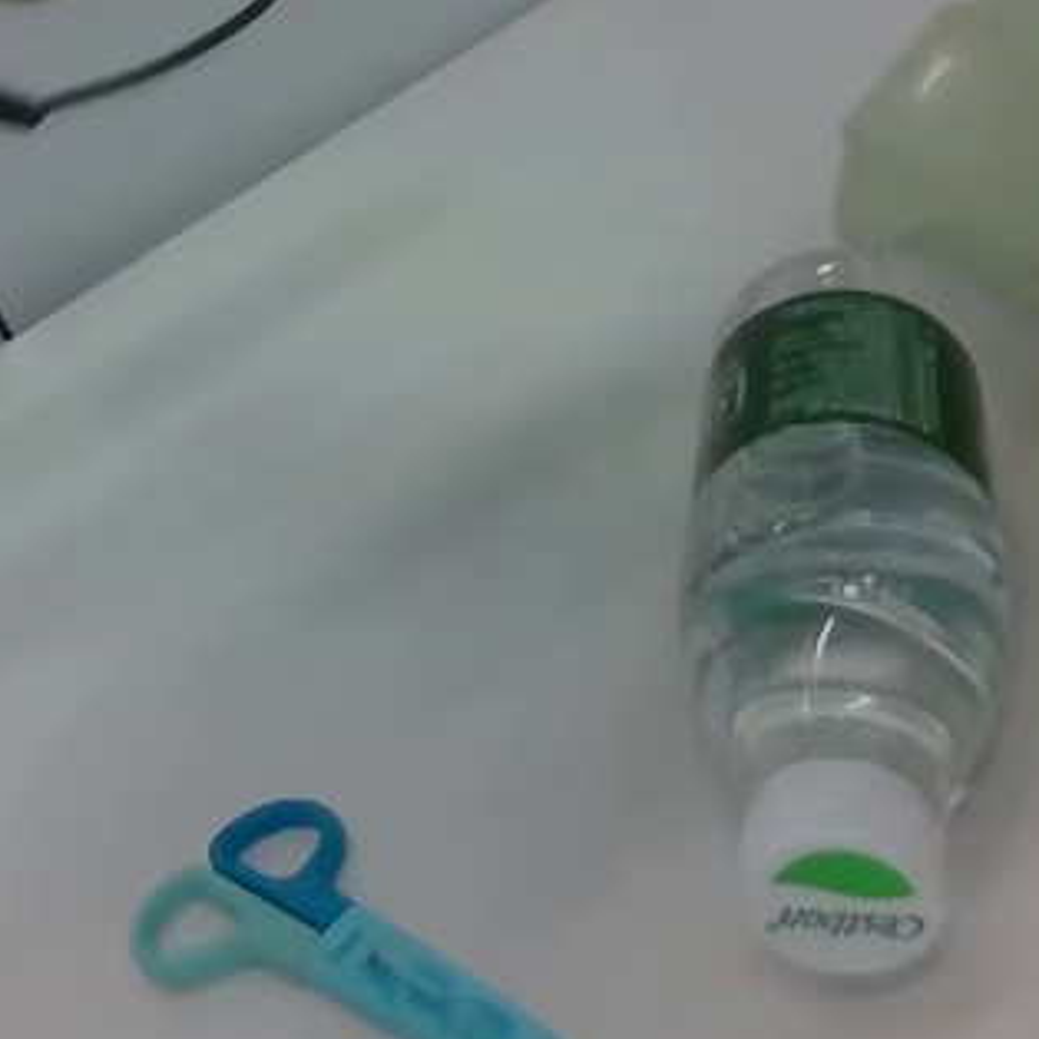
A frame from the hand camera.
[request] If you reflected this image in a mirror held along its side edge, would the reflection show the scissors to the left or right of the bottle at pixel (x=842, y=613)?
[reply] right
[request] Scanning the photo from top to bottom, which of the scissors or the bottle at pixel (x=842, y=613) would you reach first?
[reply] the bottle
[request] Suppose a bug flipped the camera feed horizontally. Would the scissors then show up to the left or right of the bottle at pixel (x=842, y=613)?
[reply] right
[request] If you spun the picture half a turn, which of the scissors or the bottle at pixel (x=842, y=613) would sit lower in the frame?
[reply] the bottle
